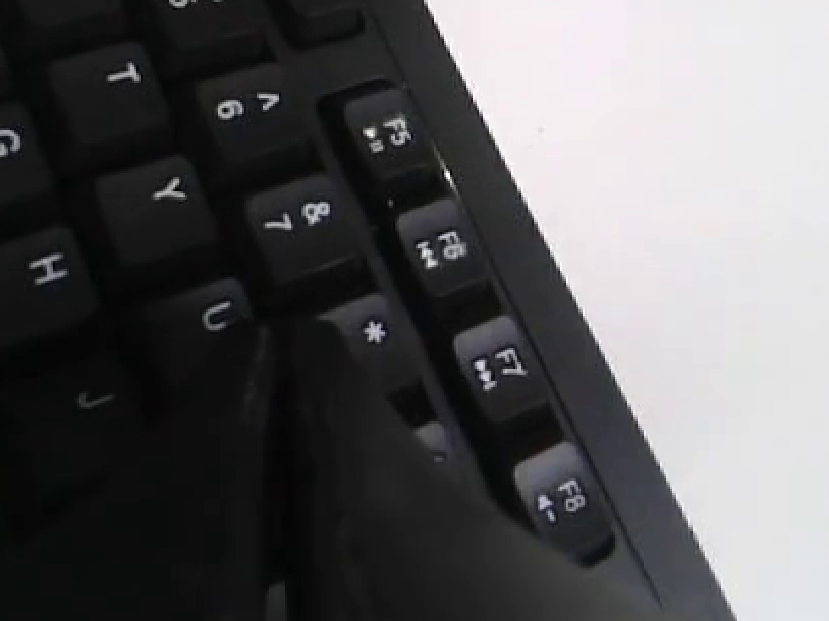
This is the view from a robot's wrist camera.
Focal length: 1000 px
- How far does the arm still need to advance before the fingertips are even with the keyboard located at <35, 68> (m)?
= 0.040
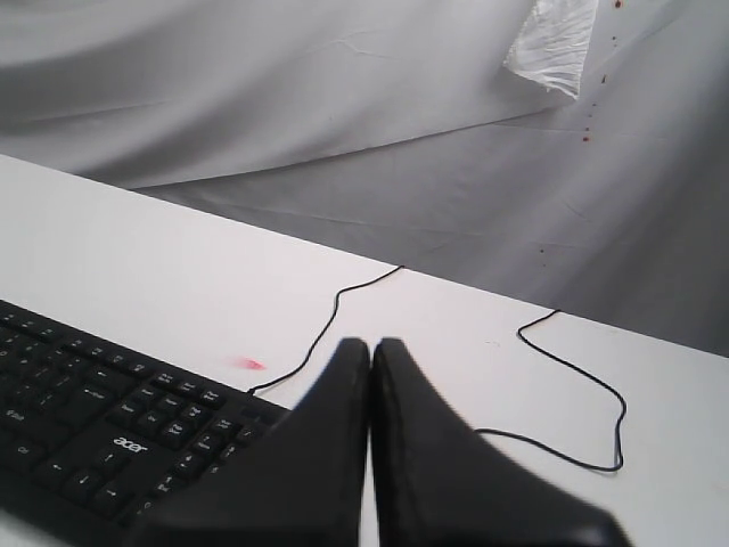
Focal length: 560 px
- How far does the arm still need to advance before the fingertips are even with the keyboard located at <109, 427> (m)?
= 0.203
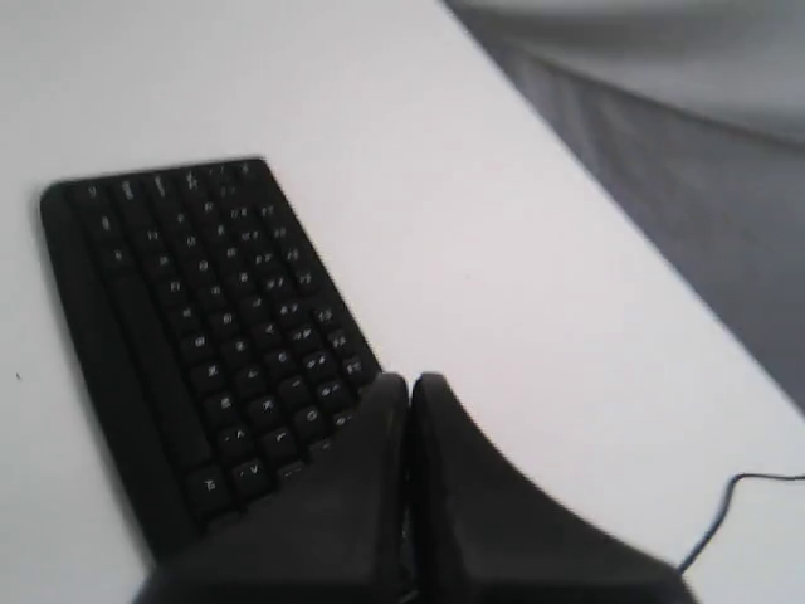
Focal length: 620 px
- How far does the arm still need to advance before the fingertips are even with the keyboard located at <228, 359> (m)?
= 0.200
